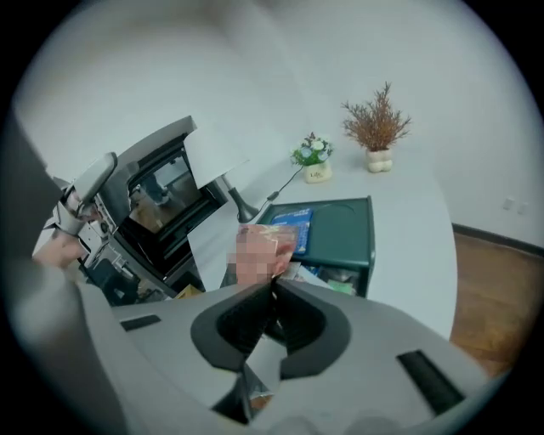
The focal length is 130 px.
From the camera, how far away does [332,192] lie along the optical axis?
409 millimetres

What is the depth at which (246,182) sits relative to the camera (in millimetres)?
922

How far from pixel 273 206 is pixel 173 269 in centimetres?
116.3

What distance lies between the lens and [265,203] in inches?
22.15

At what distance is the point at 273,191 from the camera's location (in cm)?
63.3

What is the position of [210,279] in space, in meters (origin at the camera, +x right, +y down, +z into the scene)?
(-0.177, 0.182, 0.316)

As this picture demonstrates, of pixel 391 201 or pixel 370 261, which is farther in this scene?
pixel 391 201

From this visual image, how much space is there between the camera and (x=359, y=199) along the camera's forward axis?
219mm

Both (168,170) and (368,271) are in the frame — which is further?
(168,170)

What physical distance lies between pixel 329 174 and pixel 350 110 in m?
0.256

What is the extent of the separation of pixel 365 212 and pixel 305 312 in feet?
0.647

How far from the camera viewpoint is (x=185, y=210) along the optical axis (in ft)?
4.909

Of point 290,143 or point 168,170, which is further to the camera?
point 168,170

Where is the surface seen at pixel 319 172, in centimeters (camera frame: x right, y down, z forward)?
(18.2, -17.2, 47.7)

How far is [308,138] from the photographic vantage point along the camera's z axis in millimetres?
457

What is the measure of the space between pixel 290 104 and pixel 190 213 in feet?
5.220

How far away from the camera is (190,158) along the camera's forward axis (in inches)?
13.74
